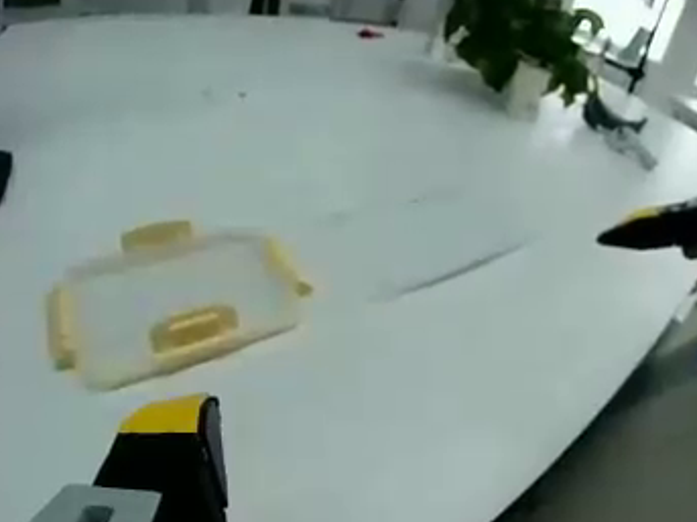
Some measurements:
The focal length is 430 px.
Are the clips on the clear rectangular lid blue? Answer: No, they are yellow.
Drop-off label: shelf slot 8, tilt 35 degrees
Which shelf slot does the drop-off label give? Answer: The label gives shelf slot 8.
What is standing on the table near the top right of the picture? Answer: A green plant in a pale pot.
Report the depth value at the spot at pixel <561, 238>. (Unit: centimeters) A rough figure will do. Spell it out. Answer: Forty-seven centimetres.
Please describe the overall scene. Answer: A large white table fills most of the view, with a clear rectangular piece with coloured clips lying on it. A plant stands near the far edge beside some dark and grey items. Black and yellow gripper fingers reach in from the bottom and the right.
